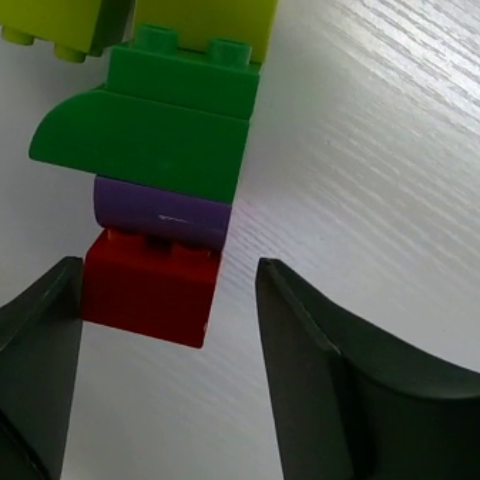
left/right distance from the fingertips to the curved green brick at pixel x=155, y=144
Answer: Left: 0.1 inches.
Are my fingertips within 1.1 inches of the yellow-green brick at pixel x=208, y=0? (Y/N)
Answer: N.
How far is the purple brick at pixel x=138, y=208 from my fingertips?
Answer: About 1.2 inches.
